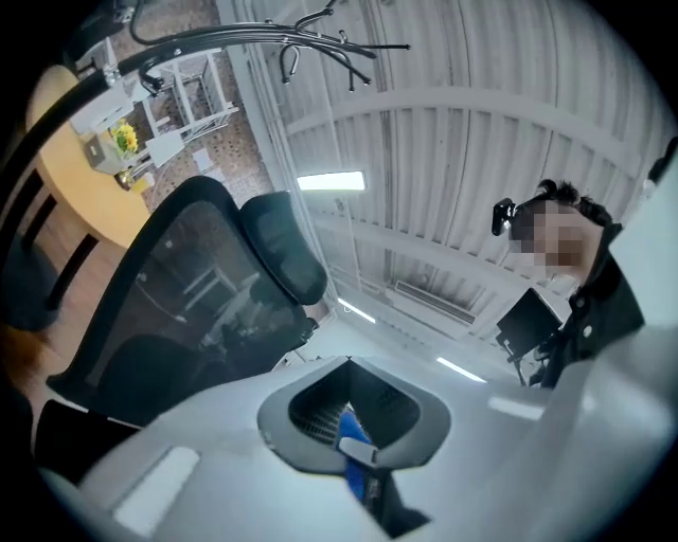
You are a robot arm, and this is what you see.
<question>I want to know how far the point at 438,286 is from the camera. Answer in feet.</question>
<answer>7.6 feet.</answer>
<question>How far off is the point at 488,227 from the point at 357,321 (feet)?</question>
<answer>12.1 feet.</answer>
<question>What's the depth of the point at 414,276 in this frame (feet)?</question>
<answer>8.3 feet.</answer>
<question>Can you tell how far the point at 284,185 is from the camera (feet)?</question>
<answer>7.8 feet.</answer>
<question>What's the depth to the point at 389,190 (feet)?</question>
<answer>6.0 feet.</answer>
